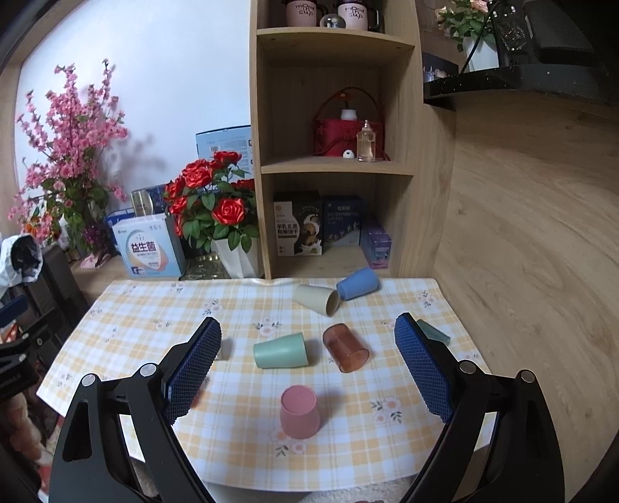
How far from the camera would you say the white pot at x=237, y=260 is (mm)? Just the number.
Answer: 704
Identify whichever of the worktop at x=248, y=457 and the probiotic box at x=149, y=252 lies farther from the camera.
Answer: probiotic box
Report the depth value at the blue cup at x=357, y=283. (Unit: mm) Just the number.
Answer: 648
